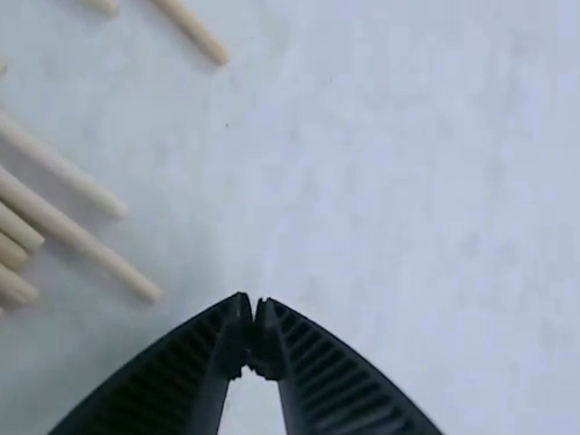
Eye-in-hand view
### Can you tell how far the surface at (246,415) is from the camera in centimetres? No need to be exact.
15 cm.

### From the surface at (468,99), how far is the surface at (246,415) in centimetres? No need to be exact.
13 cm.

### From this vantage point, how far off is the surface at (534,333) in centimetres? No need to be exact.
19 cm.

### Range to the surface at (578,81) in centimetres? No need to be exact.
20 cm.

